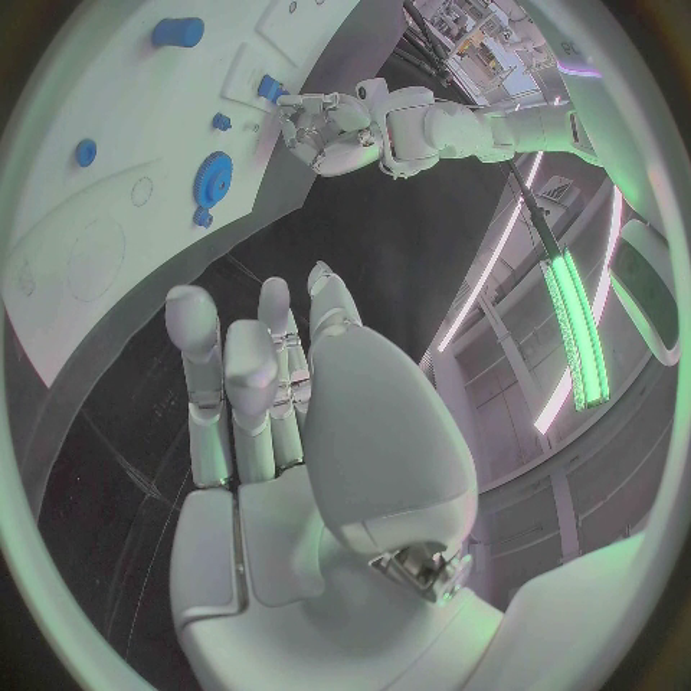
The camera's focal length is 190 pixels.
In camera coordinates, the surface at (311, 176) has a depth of 582 millimetres.
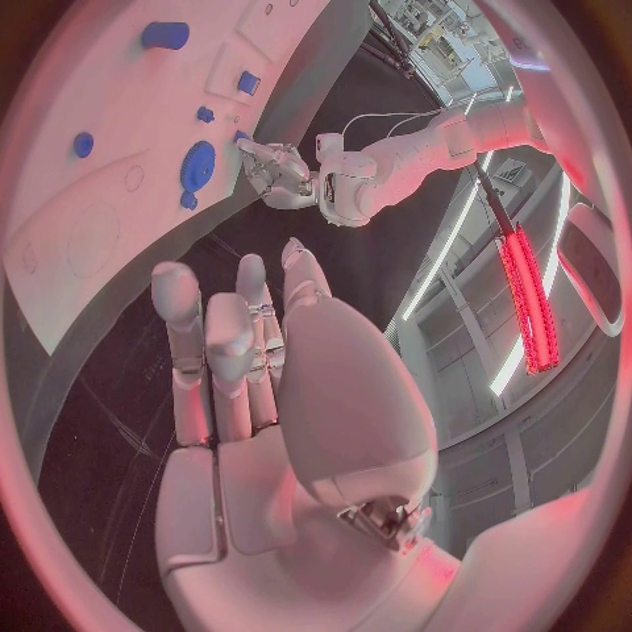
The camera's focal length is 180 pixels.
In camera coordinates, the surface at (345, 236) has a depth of 1104 millimetres.
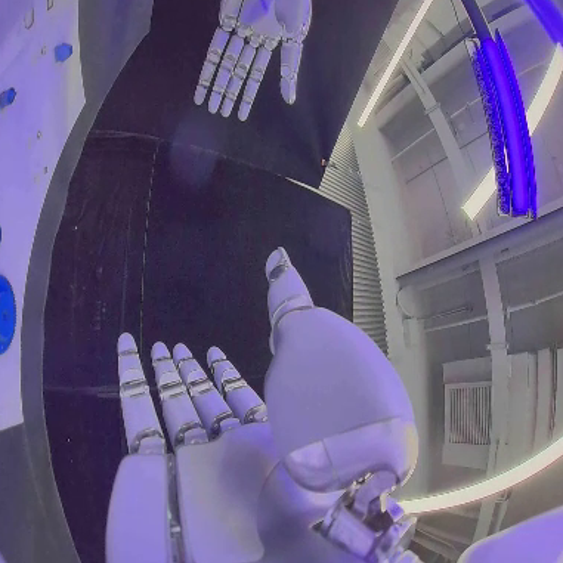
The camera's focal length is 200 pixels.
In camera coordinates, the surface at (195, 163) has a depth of 782 millimetres.
